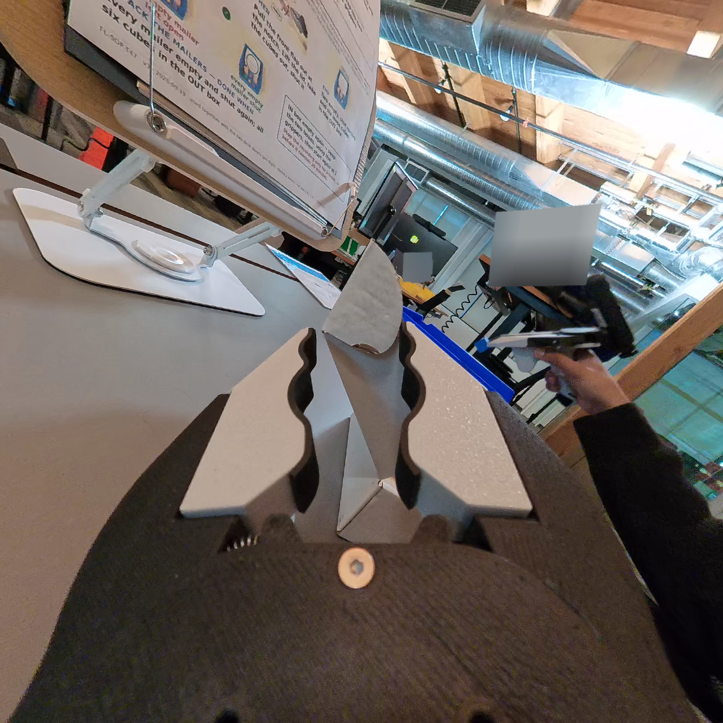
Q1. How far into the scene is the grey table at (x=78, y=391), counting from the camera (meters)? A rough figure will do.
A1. 0.2 m.

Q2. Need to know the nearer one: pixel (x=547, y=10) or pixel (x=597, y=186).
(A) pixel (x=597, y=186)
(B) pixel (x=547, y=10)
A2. B

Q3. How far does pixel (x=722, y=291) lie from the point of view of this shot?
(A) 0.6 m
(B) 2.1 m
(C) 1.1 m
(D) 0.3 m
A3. B

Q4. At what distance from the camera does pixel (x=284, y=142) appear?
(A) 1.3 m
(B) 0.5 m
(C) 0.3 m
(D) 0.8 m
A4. C

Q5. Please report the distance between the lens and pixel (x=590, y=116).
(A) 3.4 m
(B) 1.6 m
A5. A

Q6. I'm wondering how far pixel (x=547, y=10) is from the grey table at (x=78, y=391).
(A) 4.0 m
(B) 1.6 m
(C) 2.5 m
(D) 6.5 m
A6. A

